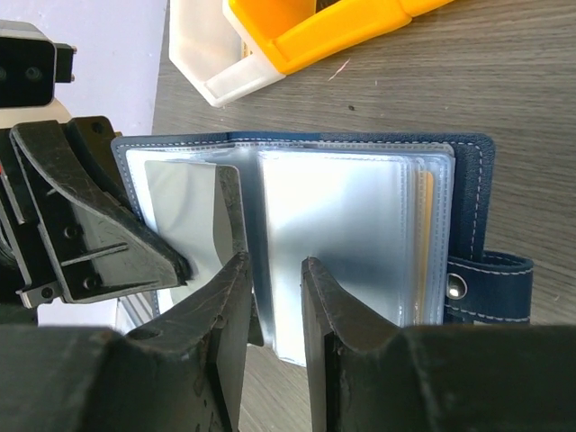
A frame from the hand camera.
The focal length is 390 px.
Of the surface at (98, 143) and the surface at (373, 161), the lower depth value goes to the surface at (373, 161).
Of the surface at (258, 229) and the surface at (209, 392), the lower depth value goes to the surface at (209, 392).
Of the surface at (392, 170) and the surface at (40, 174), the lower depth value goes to the surface at (392, 170).
